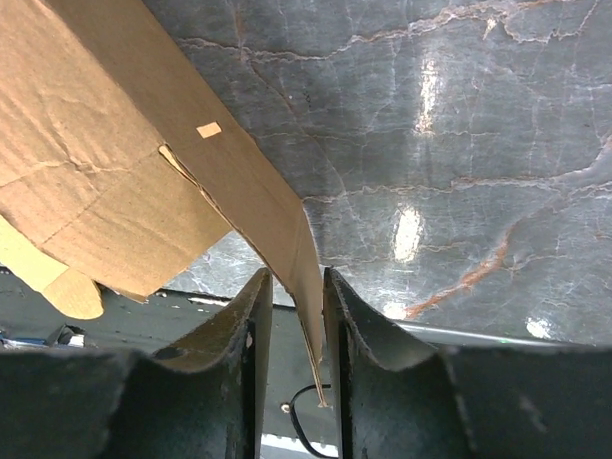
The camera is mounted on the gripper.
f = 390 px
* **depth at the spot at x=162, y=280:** 133 millimetres.
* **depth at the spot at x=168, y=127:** 111 millimetres.
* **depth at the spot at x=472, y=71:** 162 millimetres.
